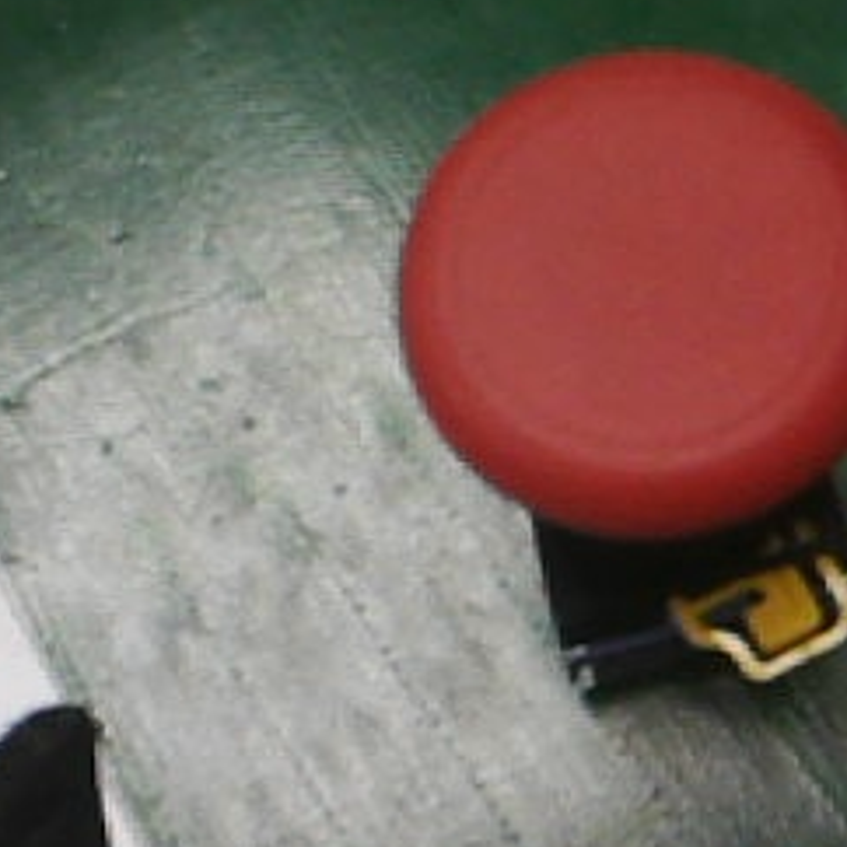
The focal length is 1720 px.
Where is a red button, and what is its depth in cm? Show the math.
Position in the image: (652, 271)
Edges: (654, 54), (654, 537)
Span in the image = 537 - 54 = 483 px
Real span ≈ 3.5 cm
Distance = focal length × real span / span in the image = 1720 × 3.5 / 483 = 12.5 cm
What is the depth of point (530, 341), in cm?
11.6
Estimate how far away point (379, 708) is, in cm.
19.1
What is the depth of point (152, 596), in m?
0.20
